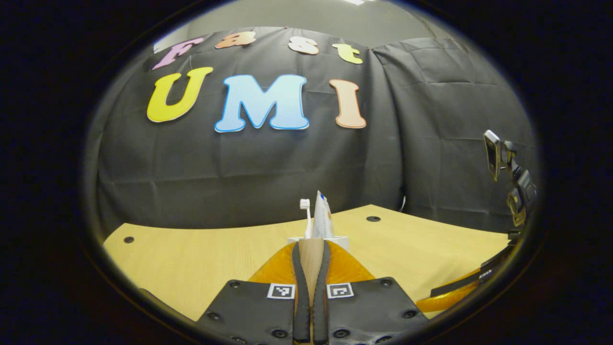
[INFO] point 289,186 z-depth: 75.4 cm.
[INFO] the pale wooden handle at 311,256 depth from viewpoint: 9.4 cm.
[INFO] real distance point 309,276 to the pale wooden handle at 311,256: 2.2 cm.
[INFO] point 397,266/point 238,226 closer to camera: Point 397,266.
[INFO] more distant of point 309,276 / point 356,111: Point 356,111.
